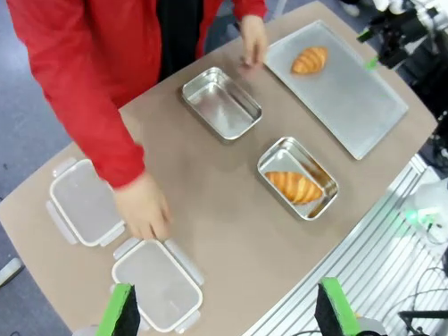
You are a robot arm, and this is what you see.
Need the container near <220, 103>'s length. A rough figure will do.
Roughly 185mm at its longest.
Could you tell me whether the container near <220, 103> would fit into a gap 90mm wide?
No.
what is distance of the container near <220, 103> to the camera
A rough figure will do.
Roughly 795mm.
